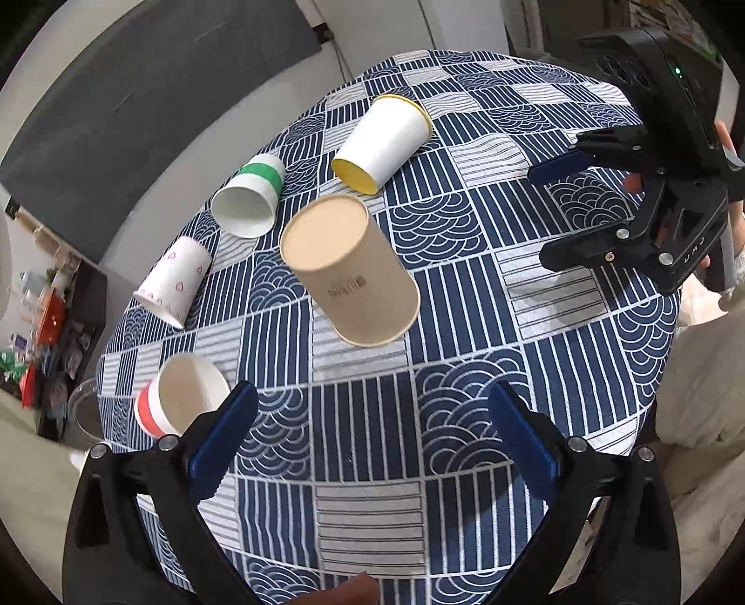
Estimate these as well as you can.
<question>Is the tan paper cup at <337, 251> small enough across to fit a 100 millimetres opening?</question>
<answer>Yes.</answer>
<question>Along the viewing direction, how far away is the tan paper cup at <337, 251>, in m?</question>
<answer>About 0.131 metres.</answer>
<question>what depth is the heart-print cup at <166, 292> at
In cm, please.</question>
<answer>Depth: 24.2 centimetres.</answer>
